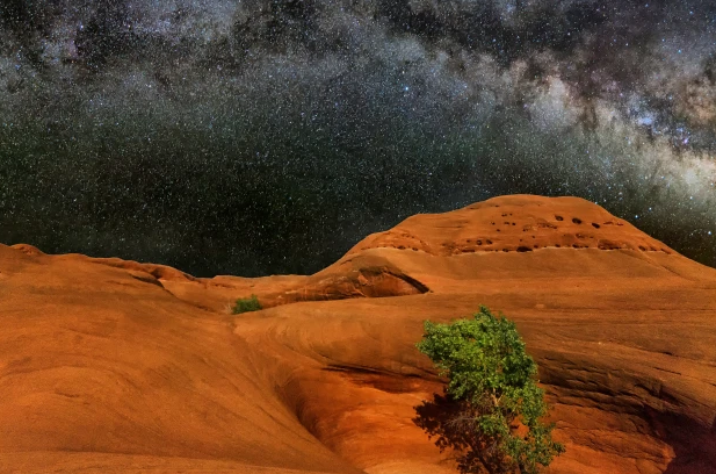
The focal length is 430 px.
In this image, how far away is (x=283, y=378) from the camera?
17773mm

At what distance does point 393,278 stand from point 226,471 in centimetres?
2521

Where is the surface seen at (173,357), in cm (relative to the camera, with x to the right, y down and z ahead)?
(-563, 367, 1299)

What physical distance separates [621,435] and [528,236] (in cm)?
1946

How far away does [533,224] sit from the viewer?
33.9 metres

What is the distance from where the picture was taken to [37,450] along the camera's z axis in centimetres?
707

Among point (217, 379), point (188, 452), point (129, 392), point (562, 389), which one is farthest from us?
point (562, 389)

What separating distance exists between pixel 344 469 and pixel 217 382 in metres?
4.70

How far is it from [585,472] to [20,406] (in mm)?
16156

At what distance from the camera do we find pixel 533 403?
43.6 ft

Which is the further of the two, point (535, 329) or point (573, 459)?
point (535, 329)

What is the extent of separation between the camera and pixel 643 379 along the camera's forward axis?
49.2 feet

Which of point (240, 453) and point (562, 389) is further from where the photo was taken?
point (562, 389)

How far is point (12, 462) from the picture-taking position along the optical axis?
6232 mm

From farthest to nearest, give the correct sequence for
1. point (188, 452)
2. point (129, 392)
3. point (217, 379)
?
point (217, 379)
point (129, 392)
point (188, 452)

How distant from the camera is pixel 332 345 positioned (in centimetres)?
1933

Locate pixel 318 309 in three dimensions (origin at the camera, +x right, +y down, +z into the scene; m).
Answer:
(-2.13, 3.87, 23.11)

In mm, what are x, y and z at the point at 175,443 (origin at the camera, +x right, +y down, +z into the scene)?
(-3808, 4300, 8943)

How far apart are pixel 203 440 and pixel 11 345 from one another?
602cm

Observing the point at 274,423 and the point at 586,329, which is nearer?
the point at 274,423

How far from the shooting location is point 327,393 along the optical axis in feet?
59.0

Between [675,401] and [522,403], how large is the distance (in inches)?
189

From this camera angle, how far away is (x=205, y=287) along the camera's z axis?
44.6 metres
